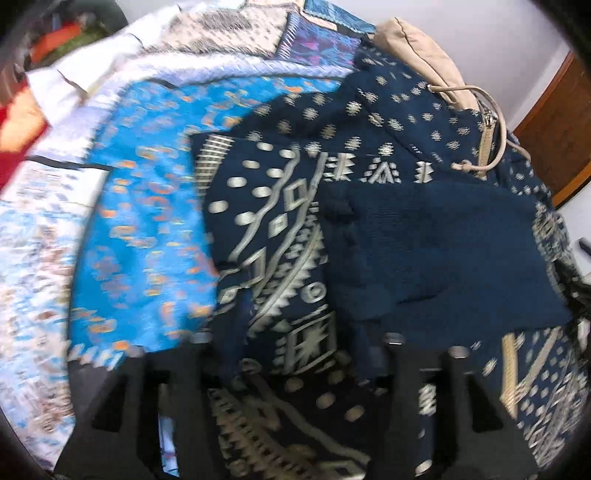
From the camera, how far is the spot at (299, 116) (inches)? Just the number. 6.4
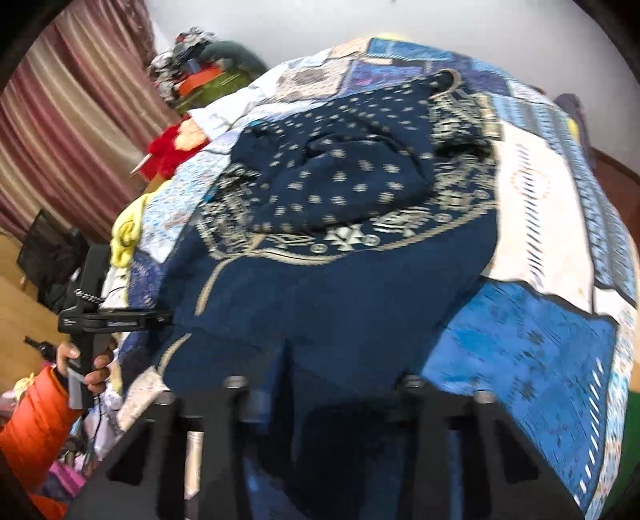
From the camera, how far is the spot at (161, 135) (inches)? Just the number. 23.2
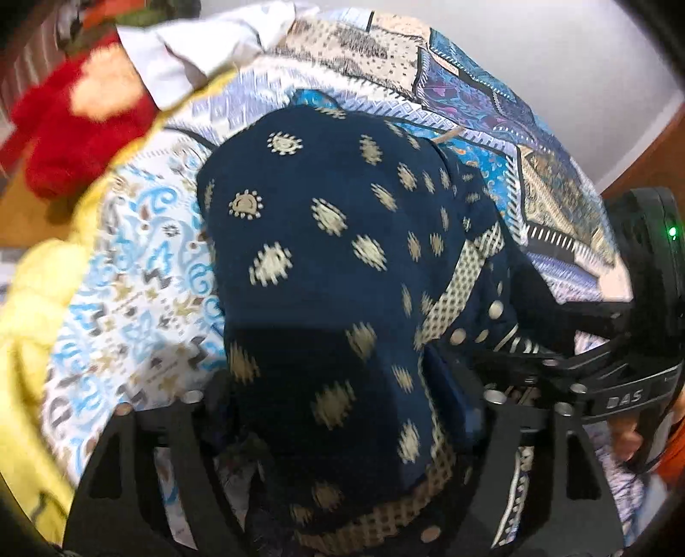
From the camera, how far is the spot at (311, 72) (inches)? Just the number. 10.1
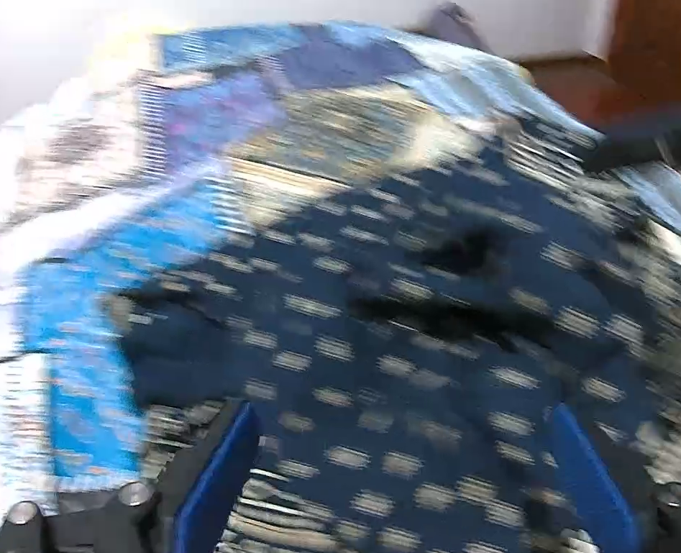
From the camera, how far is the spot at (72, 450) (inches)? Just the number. 11.5
